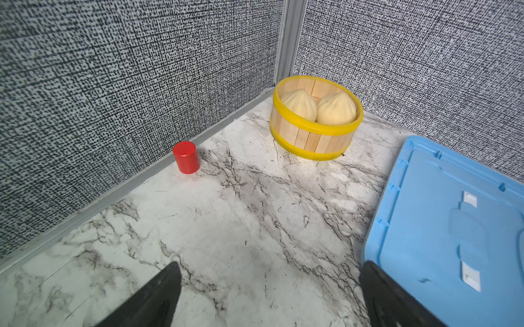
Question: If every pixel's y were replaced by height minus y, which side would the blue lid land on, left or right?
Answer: Right

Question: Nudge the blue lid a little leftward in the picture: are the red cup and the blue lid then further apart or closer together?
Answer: Closer together

